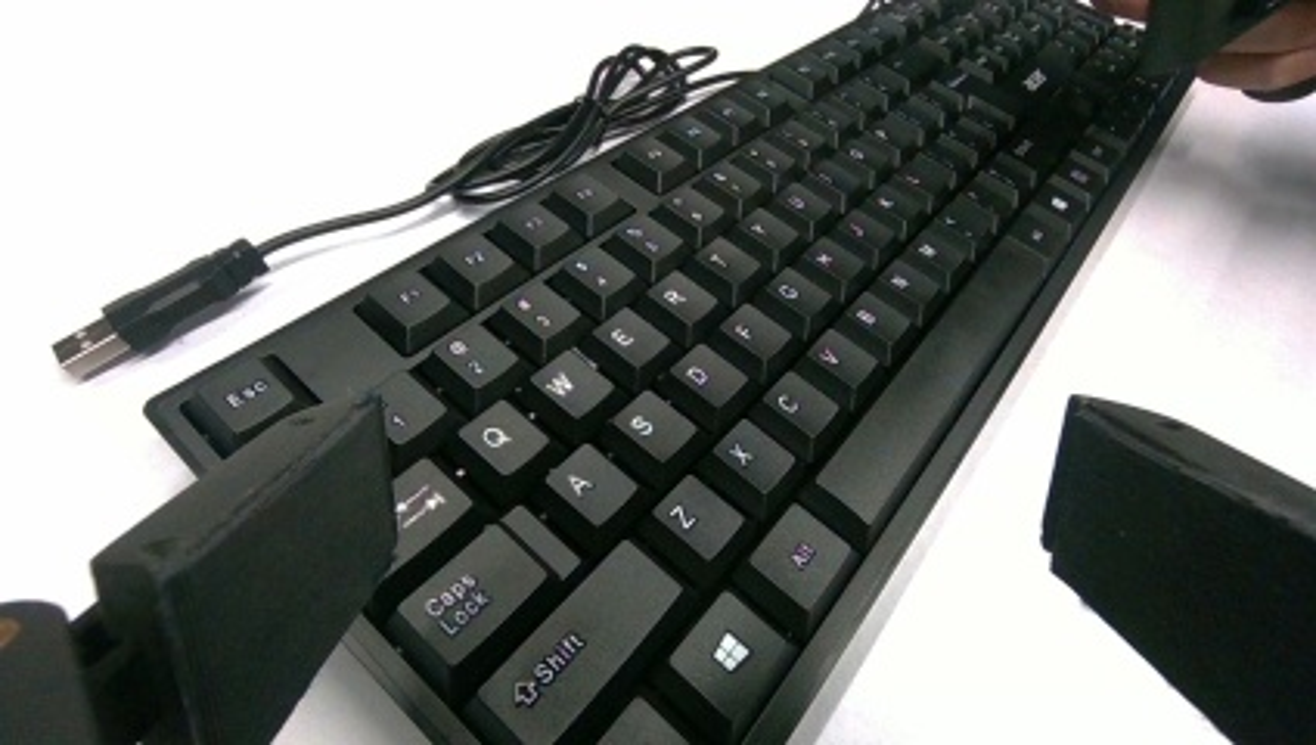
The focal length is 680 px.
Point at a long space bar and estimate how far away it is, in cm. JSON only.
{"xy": [861, 485], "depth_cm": 14.1}
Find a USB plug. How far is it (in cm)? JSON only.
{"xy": [144, 318], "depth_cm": 15.0}
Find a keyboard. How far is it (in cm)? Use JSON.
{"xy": [687, 364], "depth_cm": 15.2}
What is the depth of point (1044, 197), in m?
0.22
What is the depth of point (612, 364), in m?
0.15
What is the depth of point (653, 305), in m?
0.16
